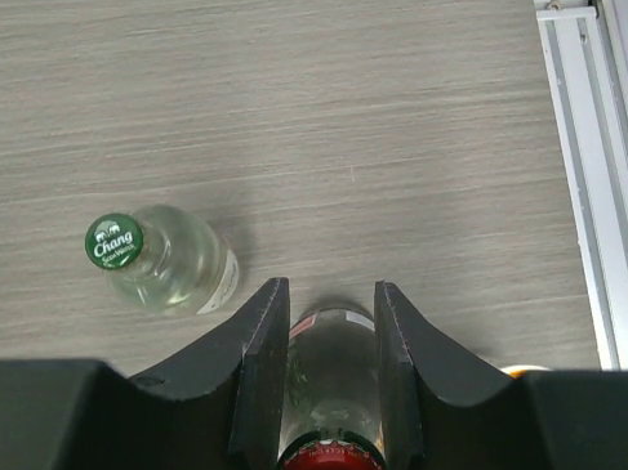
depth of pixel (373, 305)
401 millimetres
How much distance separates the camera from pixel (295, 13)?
441 millimetres
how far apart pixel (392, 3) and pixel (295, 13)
86 millimetres
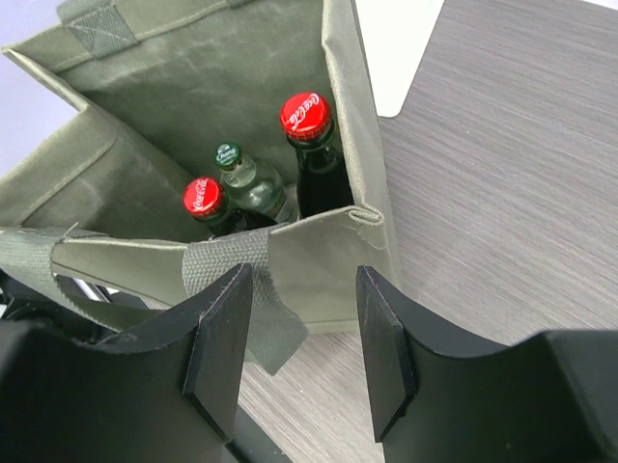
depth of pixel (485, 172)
459 millimetres
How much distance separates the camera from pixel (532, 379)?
39 millimetres
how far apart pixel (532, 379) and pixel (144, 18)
308 millimetres
